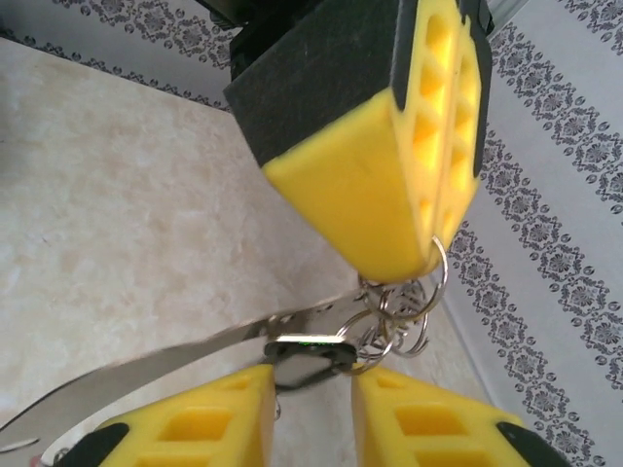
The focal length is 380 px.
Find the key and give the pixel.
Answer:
(147, 374)

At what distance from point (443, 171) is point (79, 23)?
67.5 cm

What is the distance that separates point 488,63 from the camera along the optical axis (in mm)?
107

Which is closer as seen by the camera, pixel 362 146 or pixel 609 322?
pixel 362 146

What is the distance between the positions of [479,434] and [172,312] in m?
0.398

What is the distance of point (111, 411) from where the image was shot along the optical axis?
32.8 cm

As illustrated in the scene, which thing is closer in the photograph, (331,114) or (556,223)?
(331,114)

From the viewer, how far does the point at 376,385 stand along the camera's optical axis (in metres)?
0.077

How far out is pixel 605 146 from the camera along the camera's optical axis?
0.584m

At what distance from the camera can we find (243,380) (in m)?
0.081

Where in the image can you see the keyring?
[434, 277]

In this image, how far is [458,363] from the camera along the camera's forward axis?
2.137 ft

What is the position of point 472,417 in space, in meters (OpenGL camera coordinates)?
(0.027, -0.031, -0.065)

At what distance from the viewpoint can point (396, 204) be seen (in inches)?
3.02

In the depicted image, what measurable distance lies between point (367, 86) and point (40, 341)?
0.375m

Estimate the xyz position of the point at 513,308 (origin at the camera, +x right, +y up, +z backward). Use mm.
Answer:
(352, -124, -664)

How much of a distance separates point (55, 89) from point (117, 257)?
10.11 inches

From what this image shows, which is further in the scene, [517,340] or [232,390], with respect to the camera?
[517,340]

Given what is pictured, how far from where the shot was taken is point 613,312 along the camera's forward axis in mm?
554
